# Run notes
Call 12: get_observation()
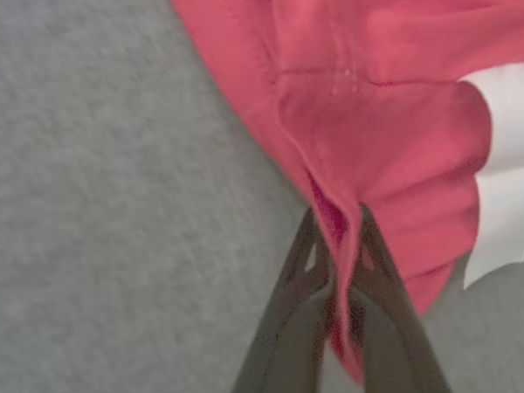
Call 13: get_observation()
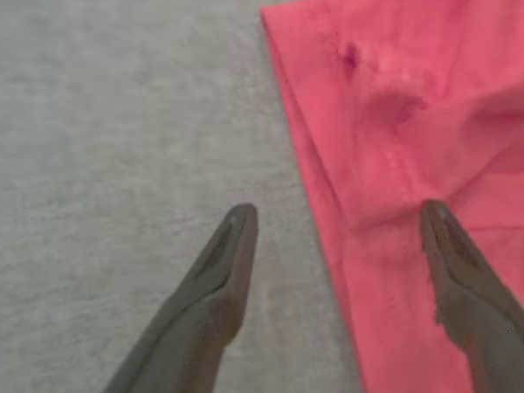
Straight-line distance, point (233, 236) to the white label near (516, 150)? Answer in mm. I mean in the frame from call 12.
about 77 mm
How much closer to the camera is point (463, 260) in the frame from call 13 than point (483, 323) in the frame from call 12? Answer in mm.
45 mm
